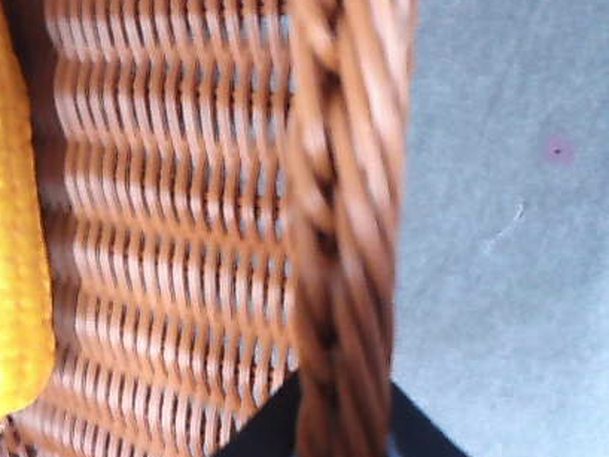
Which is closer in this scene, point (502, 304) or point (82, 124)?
point (82, 124)

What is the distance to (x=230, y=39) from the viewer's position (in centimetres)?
16.5

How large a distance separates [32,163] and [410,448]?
0.152 metres

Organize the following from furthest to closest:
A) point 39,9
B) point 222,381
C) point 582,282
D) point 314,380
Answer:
point 582,282 → point 39,9 → point 222,381 → point 314,380

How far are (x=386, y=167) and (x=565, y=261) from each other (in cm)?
19.9

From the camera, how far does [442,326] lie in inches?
10.81

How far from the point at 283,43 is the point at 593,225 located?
16.0cm

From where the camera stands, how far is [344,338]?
3.56 inches

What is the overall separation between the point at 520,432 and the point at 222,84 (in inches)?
7.63

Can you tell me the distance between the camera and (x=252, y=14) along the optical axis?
0.160 meters

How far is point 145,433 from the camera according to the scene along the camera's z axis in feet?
0.644

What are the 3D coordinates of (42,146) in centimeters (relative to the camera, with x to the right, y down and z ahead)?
(-7.8, -2.4, 20.7)

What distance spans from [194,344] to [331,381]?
0.316ft

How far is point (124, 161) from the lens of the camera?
188 millimetres

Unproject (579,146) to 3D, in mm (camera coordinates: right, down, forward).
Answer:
(106, -32, 254)

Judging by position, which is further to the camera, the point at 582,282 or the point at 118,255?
the point at 582,282

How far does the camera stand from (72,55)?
19.5cm

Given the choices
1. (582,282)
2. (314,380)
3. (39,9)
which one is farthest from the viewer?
(582,282)

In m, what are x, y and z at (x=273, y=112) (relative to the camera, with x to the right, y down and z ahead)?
(-0.007, -0.027, 0.160)

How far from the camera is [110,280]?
19.8 cm

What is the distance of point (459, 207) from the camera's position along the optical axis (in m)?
0.267

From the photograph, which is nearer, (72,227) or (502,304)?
(72,227)

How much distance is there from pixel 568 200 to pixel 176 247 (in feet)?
0.515
